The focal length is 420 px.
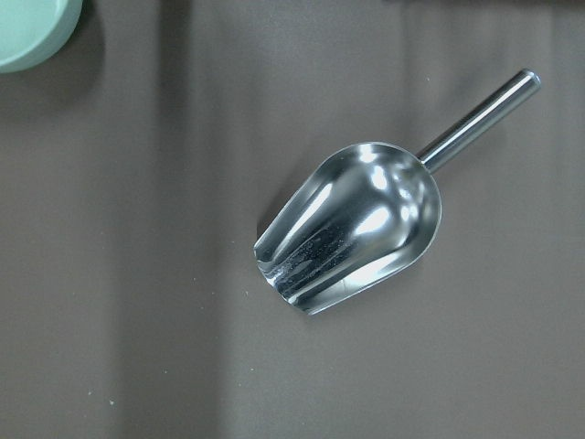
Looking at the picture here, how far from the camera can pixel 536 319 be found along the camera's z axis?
0.35m

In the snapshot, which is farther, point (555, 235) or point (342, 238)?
point (555, 235)

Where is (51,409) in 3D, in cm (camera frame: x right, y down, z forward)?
(-19.9, 15.7, 34.7)

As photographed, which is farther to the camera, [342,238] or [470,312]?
[470,312]

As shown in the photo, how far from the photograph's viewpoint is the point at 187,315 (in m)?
0.34

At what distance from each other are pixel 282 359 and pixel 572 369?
0.790 feet

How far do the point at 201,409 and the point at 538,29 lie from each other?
413 millimetres

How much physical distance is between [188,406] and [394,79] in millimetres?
315

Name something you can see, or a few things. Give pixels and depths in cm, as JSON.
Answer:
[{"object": "metal scoop", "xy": [352, 230], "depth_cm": 32.1}]

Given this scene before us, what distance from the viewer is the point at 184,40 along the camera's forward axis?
337 mm

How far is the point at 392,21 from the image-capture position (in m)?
0.34

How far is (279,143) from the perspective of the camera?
1.118ft

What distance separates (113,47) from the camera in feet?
1.10

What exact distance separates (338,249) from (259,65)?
15.9 cm

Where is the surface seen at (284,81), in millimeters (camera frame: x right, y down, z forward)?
(-7, -109, 339)

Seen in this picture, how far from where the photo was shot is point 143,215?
0.34 meters

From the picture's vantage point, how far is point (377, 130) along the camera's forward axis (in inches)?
13.43
